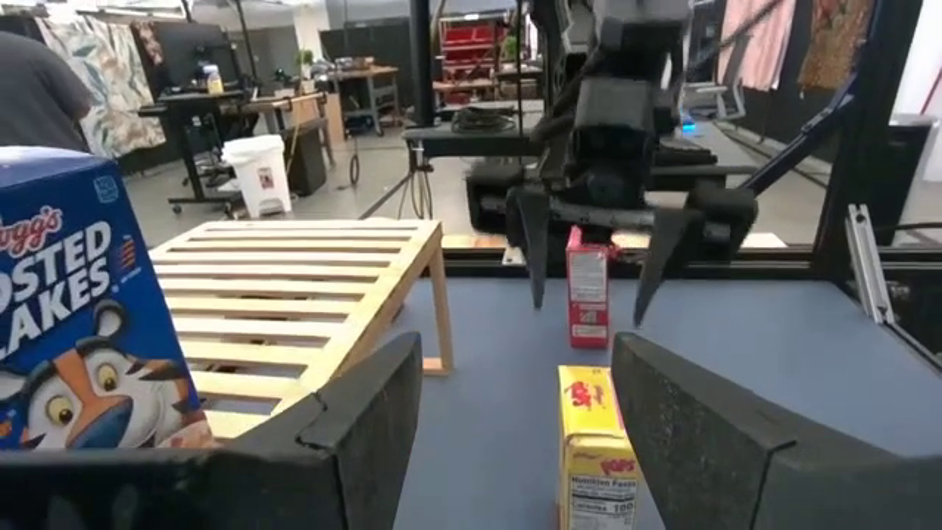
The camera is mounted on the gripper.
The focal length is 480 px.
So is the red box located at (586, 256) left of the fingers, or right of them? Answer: right
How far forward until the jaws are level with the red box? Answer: 36.8 cm
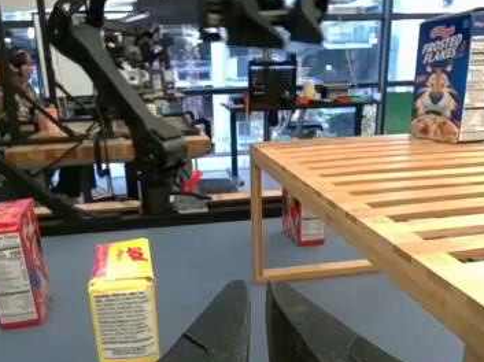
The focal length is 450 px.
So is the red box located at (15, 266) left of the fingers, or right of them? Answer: left
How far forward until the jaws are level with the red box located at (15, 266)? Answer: 31.0 cm
